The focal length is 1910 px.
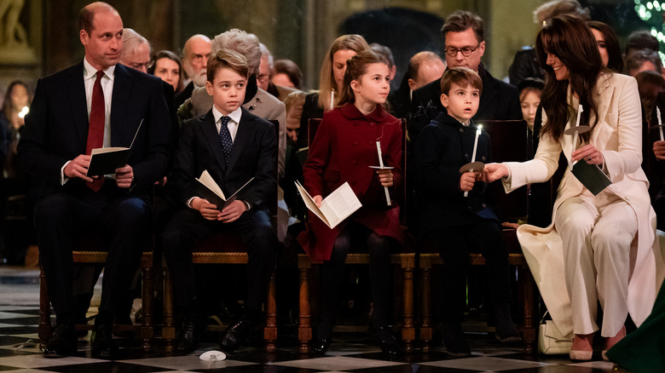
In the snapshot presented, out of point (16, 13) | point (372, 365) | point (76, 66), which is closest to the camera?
point (372, 365)

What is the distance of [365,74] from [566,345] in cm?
165

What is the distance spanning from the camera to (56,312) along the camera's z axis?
8516 millimetres

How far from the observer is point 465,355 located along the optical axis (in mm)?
8547

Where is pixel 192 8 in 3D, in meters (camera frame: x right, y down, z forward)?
(-1.30, -1.66, 17.73)

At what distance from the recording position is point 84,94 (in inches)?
361

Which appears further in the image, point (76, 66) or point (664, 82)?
point (664, 82)

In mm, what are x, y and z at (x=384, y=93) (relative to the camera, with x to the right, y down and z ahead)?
(248, -449, 9187)

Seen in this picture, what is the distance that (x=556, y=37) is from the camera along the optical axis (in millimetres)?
8922

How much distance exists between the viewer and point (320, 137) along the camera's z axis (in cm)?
923

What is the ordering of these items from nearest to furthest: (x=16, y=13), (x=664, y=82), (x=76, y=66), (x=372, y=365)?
(x=372, y=365), (x=76, y=66), (x=664, y=82), (x=16, y=13)

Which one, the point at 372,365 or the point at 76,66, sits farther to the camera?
the point at 76,66

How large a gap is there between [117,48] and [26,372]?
2.31 metres

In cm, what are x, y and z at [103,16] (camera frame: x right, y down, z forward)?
(-110, -82, 920)

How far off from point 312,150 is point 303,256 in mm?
613

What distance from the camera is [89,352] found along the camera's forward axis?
8664 mm

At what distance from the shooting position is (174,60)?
12.5m

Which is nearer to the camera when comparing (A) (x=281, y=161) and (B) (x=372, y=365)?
(B) (x=372, y=365)

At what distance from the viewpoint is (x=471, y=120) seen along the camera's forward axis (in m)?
9.70

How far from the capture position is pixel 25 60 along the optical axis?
19.4m

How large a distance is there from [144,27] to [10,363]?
10.2 metres

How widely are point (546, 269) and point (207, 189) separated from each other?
5.22 feet

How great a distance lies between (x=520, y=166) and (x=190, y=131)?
1.65 m
